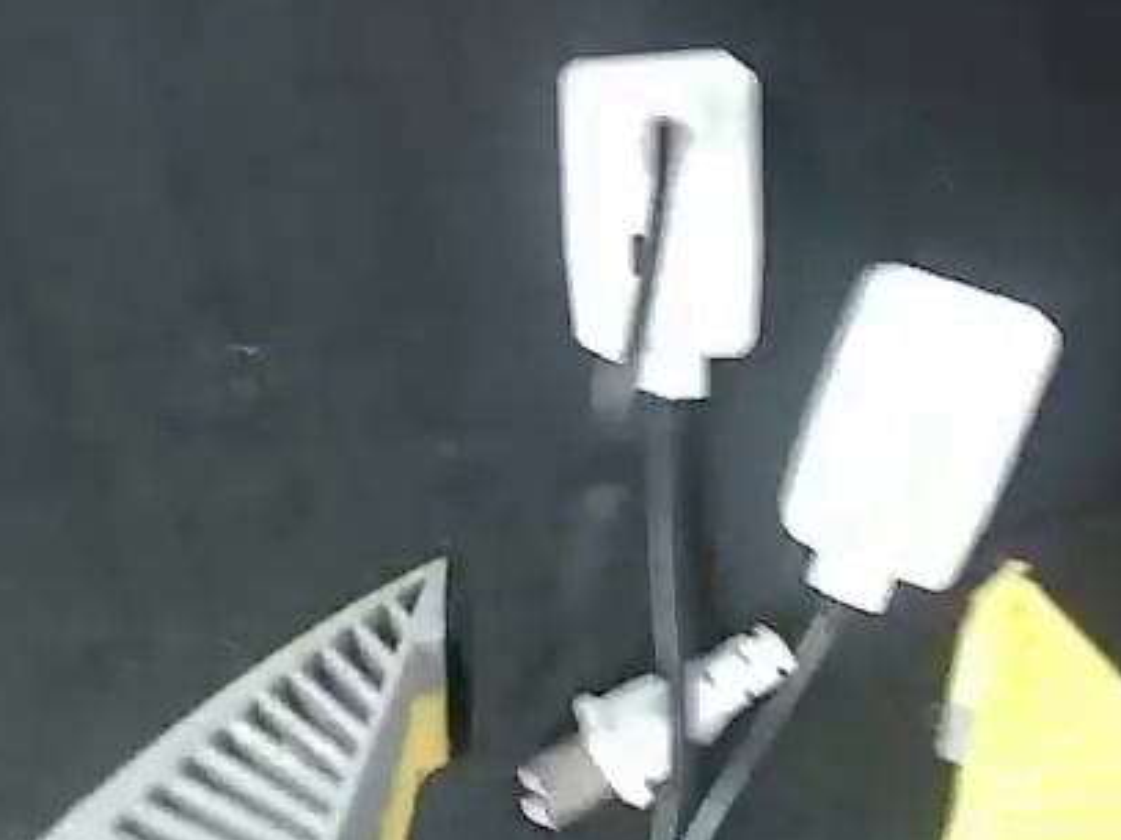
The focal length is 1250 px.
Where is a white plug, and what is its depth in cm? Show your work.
Pixel: (615, 97)
Endpoints: (565, 227), (760, 222)
Span in pixels = √((760 − 565)² + (227 − 222)²) = 195 px
Physical span ≈ 3.2 cm
Distance from the camera = focal length × physical span ÷ span in pixels = 1250 × 3.2 ÷ 195 = 20.5 cm
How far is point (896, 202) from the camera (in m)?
0.214
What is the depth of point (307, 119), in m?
0.222
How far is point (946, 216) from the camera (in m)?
0.213
